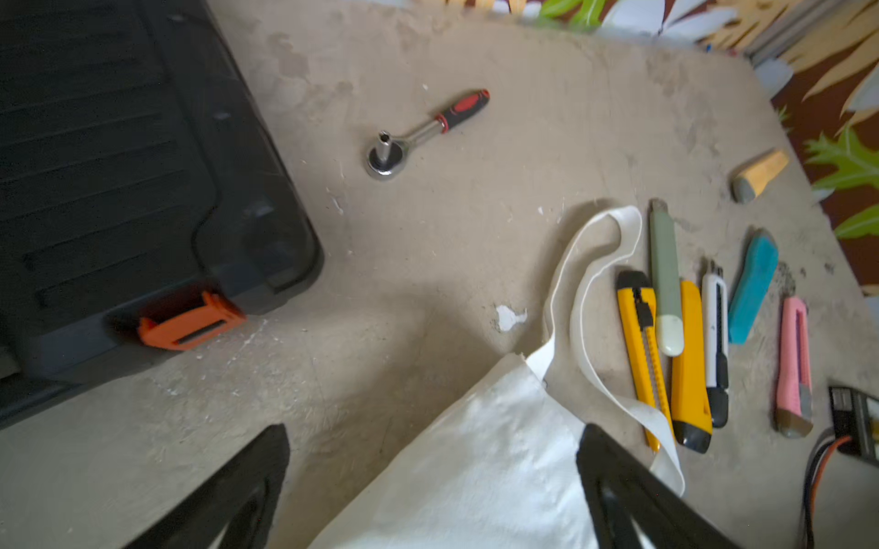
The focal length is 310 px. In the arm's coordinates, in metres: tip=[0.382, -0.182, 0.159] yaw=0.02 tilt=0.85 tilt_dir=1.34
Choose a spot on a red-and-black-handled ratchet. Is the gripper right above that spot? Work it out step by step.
Red-and-black-handled ratchet: at (386, 155)
Where the gripper would land: (383, 412)
Offset right in the picture ≈ -0.012 m
Offset up in the picture ≈ 0.182 m
Picture right, in the arm's axes = (cos(yaw), sin(yaw)) = (cos(0.02), sin(0.02)) = (1.000, 0.020)
Picture up, in the arm's axes = (-sin(yaw), cos(yaw)) = (-0.020, 1.000)
Move = offset right × picture right + offset up × picture up = -0.012 × (1.000, 0.020) + 0.182 × (-0.020, 1.000) = (-0.016, 0.182) m
Target = tip + move = (0.382, -0.182) + (-0.016, 0.182) = (0.366, 0.000) m
Length of the move = √((-0.016)² + 0.182²) = 0.183 m
Lined up (within 0.02 m)? 0.183 ≥ 0.02, so no
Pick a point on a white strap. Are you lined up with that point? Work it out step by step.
White strap: at (648, 416)
Where the gripper would land: (383, 412)
Offset right in the picture ≈ 0.218 m
Offset up in the picture ≈ -0.006 m
Picture right, in the arm's axes = (cos(yaw), sin(yaw)) = (cos(0.02), sin(0.02)) = (1.000, 0.020)
Picture up, in the arm's axes = (-sin(yaw), cos(yaw)) = (-0.020, 1.000)
Move = offset right × picture right + offset up × picture up = 0.218 × (1.000, 0.020) + (-0.006) × (-0.020, 1.000) = (0.218, -0.002) m
Target = tip + move = (0.382, -0.182) + (0.218, -0.002) = (0.600, -0.184) m
Length of the move = √(0.218² + (-0.002)²) = 0.218 m
Lined up (within 0.02 m)? 0.218 ≥ 0.02, so no
